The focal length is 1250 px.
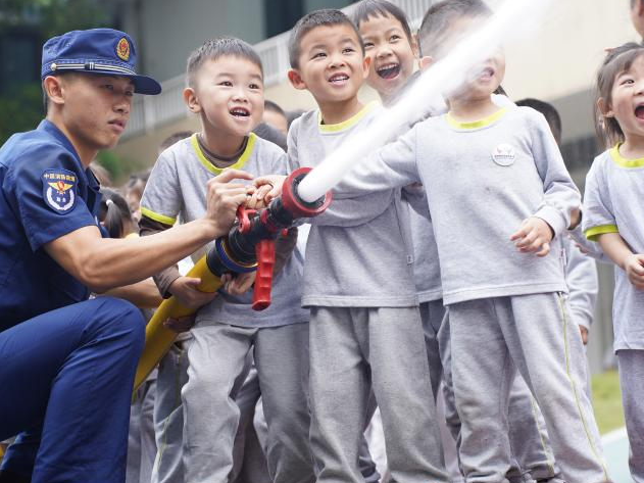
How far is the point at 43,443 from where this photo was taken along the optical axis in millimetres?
3675

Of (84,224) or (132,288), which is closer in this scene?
(84,224)

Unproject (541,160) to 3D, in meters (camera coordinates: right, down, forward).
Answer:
(0.72, -0.26, 4.08)

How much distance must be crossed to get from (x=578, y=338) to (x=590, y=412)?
229 mm

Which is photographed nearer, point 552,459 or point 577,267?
point 552,459

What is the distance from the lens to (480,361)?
3.98 metres

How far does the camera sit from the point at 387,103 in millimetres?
4820

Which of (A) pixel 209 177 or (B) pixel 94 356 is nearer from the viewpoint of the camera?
(B) pixel 94 356

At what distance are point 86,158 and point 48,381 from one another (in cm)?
82

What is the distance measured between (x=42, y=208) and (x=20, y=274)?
26 cm

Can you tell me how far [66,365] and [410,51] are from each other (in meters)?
1.94

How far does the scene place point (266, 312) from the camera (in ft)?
14.7

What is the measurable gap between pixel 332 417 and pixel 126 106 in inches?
49.1

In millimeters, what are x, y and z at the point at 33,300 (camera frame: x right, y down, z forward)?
(-904, 185, 3930)

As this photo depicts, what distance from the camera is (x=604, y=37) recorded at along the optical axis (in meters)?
10.8

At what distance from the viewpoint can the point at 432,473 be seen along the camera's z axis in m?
4.08

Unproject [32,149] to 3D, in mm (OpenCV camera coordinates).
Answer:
(-890, -282, 3850)

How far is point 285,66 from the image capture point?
1550 cm

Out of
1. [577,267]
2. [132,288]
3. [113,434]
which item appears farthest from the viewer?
[577,267]

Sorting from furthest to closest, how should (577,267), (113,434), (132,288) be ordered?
(577,267)
(132,288)
(113,434)

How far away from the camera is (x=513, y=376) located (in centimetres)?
418

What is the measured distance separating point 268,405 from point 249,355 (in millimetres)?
279

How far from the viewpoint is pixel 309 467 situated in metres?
4.47
